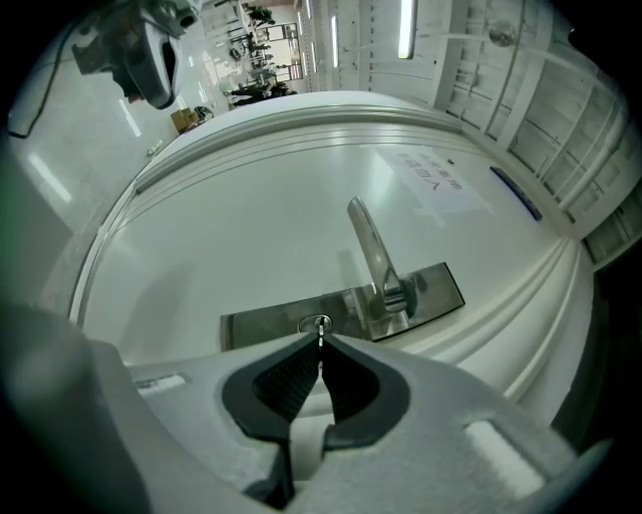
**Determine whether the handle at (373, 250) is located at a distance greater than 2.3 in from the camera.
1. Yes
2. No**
1

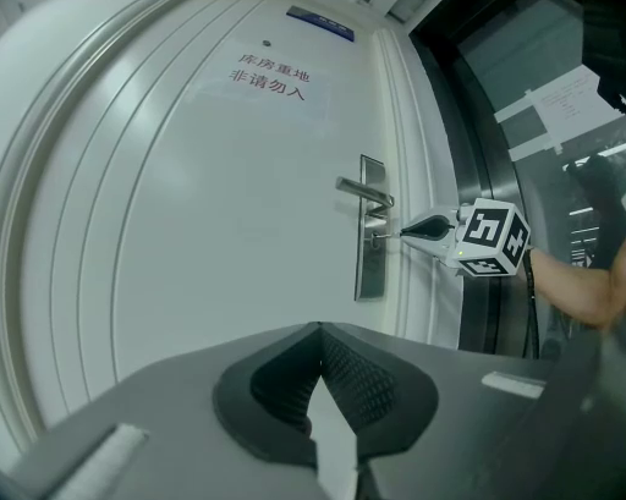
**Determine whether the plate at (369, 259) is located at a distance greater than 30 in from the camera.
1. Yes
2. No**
2

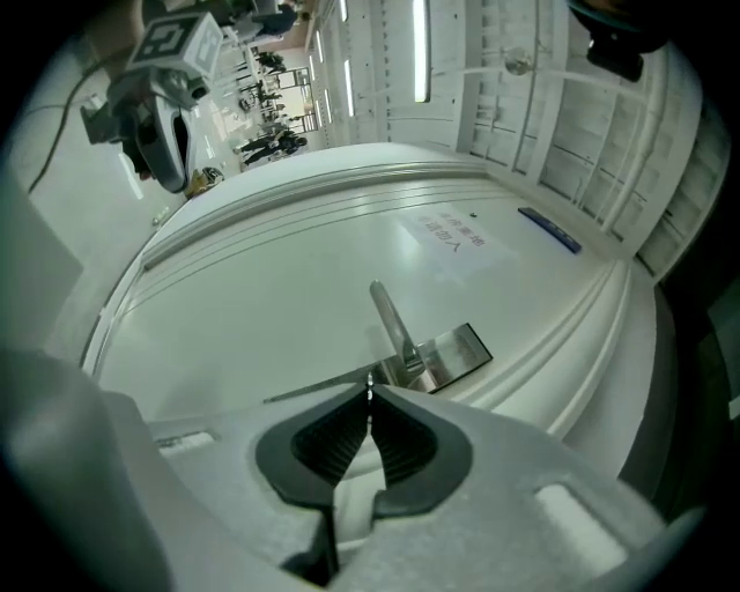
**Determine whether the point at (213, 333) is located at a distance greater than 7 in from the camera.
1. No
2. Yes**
2

